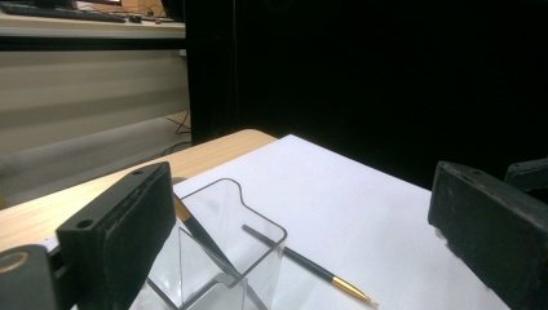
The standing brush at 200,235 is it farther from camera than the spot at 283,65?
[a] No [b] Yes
a

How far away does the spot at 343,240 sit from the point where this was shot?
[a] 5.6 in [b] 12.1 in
b

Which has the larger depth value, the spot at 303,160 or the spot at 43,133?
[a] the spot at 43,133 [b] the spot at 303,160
a

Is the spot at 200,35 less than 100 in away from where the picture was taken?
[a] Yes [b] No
a

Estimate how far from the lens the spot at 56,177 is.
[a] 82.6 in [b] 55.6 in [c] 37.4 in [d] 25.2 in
b

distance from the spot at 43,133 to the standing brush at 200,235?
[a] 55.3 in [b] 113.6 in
a

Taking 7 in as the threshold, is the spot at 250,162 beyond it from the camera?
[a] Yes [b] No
a

